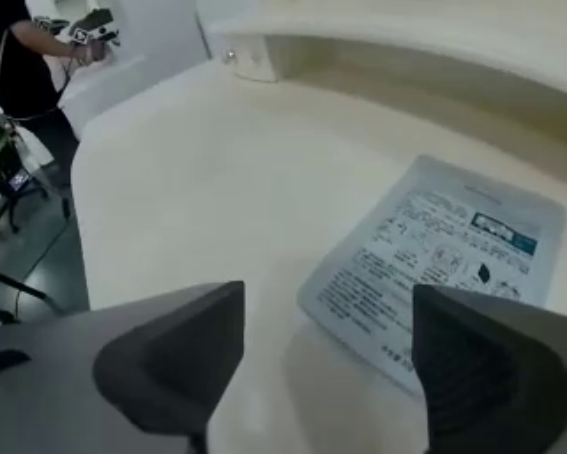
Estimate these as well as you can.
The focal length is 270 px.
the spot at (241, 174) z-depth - 23.7 cm.
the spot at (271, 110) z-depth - 30.0 cm.
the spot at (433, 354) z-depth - 7.9 cm.
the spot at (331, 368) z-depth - 12.7 cm.
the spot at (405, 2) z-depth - 20.1 cm.
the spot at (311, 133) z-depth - 25.0 cm.
